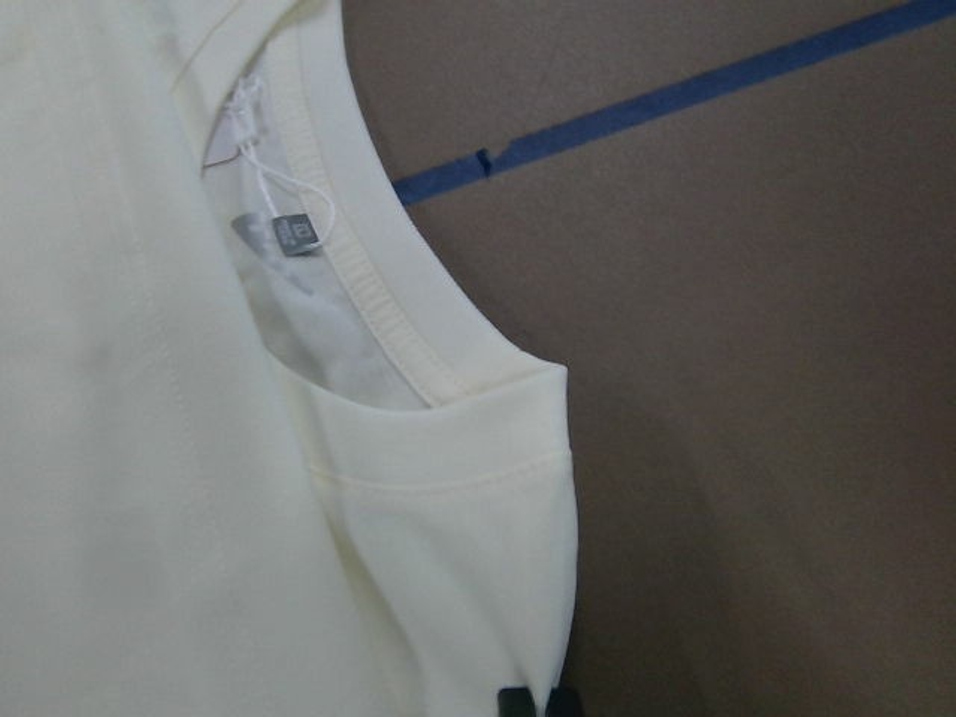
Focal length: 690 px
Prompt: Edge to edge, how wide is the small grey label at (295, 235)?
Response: 1.2 cm

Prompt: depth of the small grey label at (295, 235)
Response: 22.8 cm

